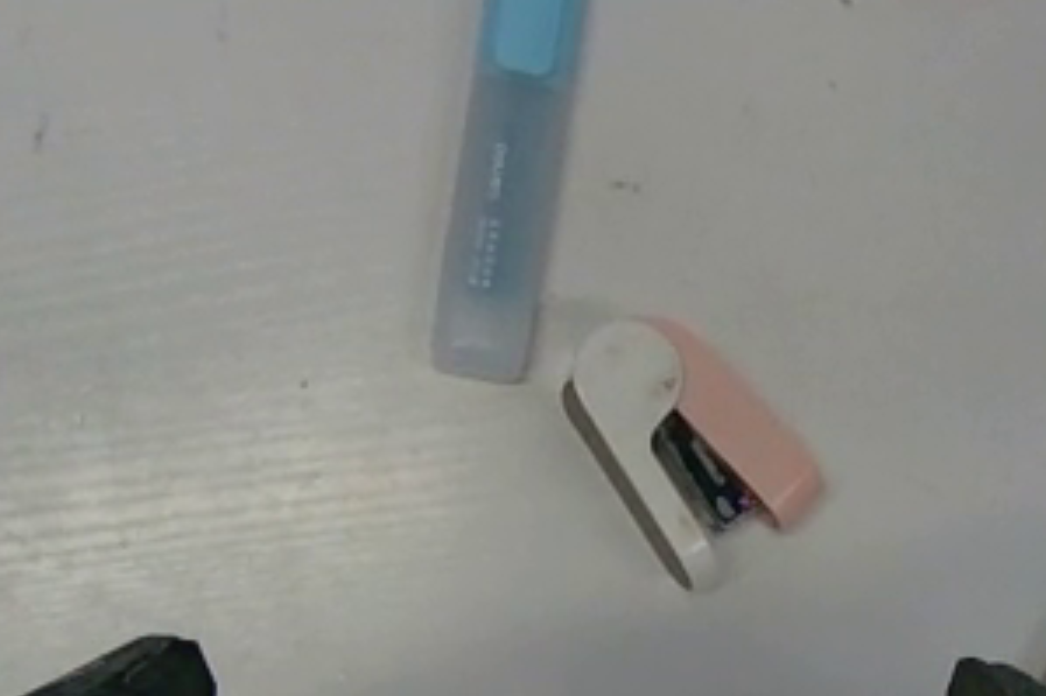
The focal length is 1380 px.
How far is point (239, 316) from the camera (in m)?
0.334
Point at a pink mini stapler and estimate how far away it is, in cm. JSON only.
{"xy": [687, 445], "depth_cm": 32.6}
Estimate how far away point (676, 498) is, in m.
0.319
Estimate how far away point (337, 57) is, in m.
0.339
